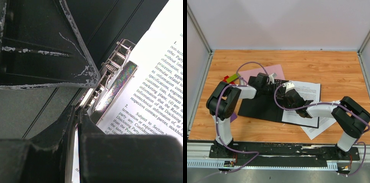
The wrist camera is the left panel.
The lateral shift required before the jaws line up with the clip located at (114, 81) is 35 mm to the right.
The approach-axis offset between the TCP and the clip located at (114, 81) is 22 mm.
